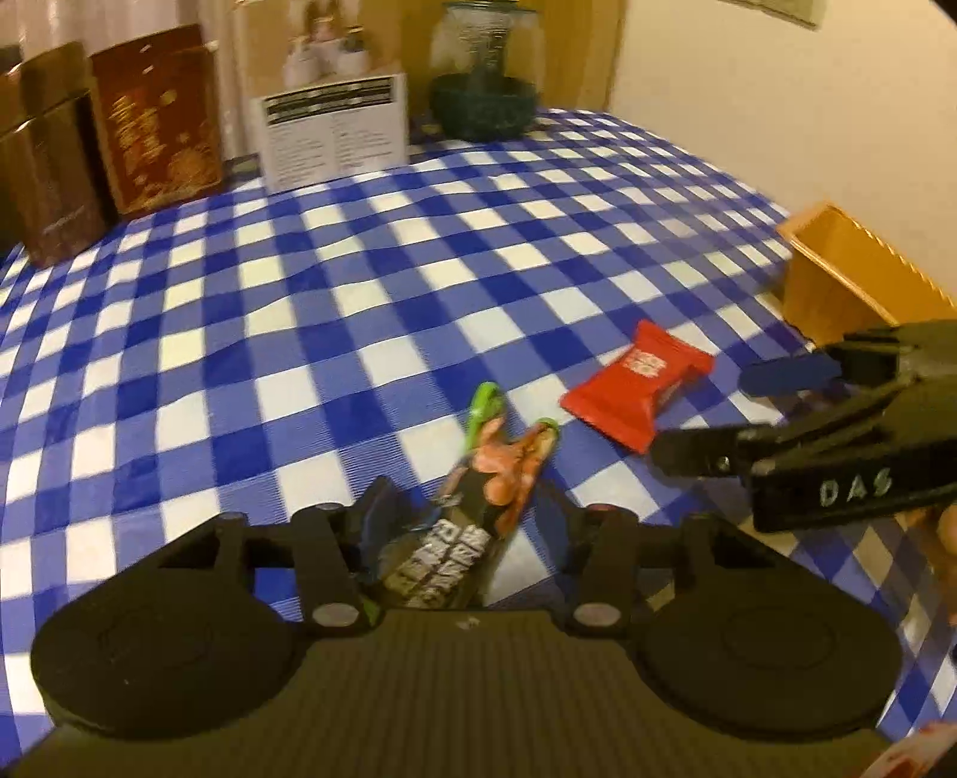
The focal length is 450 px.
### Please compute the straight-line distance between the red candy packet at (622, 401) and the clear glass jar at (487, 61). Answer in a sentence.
The Euclidean distance from the red candy packet at (622, 401) to the clear glass jar at (487, 61) measures 14.9 inches.

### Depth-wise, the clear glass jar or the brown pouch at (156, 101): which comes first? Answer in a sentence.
Between the clear glass jar and the brown pouch at (156, 101), the one closer to the camera is the brown pouch.

